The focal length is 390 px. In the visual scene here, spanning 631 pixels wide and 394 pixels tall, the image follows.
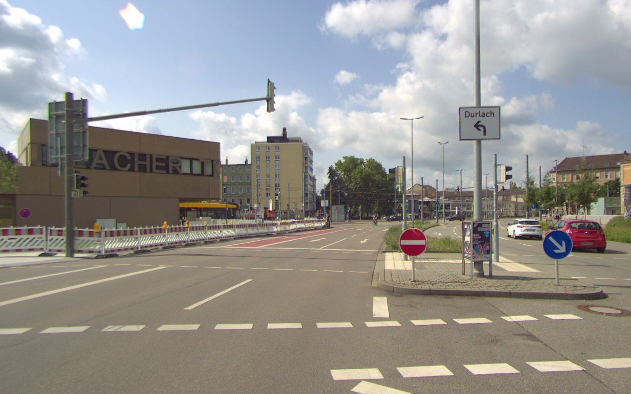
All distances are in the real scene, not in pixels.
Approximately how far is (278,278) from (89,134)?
81.3 feet

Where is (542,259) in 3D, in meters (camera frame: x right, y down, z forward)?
(7.65, 2.03, 12.58)

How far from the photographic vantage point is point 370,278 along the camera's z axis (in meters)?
8.92

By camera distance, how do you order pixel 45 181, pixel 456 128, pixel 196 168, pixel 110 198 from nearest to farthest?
1. pixel 456 128
2. pixel 45 181
3. pixel 110 198
4. pixel 196 168

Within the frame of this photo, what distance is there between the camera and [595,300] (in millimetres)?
6557

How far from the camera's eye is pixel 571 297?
6779 millimetres

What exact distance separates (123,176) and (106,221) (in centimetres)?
338

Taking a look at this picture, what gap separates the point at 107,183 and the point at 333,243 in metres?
18.0

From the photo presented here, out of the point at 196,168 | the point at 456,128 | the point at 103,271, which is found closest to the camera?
the point at 456,128

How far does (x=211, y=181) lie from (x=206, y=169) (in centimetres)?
105

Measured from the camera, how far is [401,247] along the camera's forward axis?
8285mm

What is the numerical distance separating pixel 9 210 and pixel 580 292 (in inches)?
1183

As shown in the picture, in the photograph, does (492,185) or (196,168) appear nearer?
(492,185)

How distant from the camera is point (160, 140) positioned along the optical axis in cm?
3082

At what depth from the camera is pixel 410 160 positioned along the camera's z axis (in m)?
43.5

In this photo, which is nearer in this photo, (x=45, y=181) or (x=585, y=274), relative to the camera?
(x=585, y=274)

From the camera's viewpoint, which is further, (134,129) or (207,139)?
(207,139)

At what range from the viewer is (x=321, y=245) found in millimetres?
18798

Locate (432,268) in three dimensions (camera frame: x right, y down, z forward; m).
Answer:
(3.06, 1.79, 9.88)

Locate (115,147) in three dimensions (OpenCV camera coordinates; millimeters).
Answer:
(-14344, -3416, 28810)

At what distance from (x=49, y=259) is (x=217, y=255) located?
5.85m

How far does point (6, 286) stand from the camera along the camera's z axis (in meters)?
7.91

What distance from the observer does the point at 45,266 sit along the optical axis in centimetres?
1142
